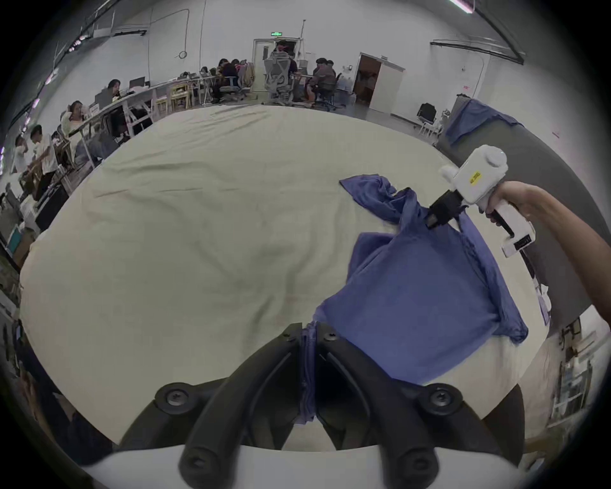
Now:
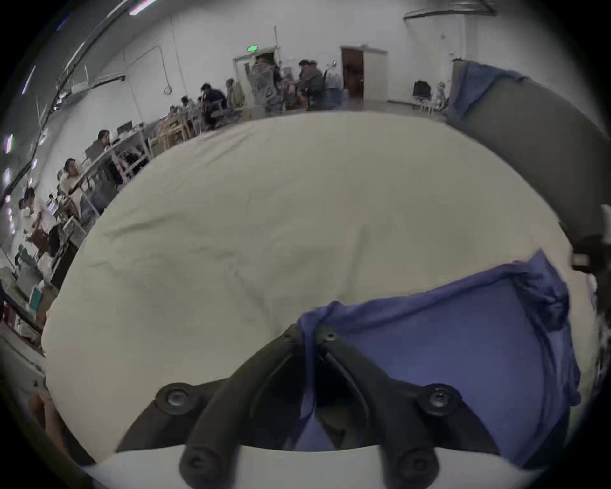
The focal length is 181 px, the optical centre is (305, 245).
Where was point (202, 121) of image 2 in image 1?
[208, 92]
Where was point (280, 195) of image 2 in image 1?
[295, 168]
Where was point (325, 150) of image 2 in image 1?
[331, 144]
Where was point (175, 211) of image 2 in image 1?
[199, 161]
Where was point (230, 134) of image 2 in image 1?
[246, 111]
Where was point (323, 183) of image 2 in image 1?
[328, 167]
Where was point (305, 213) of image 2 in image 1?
[314, 183]
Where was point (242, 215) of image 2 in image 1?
[265, 174]
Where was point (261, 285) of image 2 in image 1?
[281, 219]
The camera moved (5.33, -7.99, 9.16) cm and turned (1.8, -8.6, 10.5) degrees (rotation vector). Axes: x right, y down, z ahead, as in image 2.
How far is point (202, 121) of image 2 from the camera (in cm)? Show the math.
Same point in image 1: (208, 92)
Lens distortion: too large to triangulate
Depth by eye: about 329.6 cm
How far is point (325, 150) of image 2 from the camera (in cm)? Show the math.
Same point in image 1: (331, 144)
Lens distortion: too large to triangulate
Depth by eye: about 46.0 cm
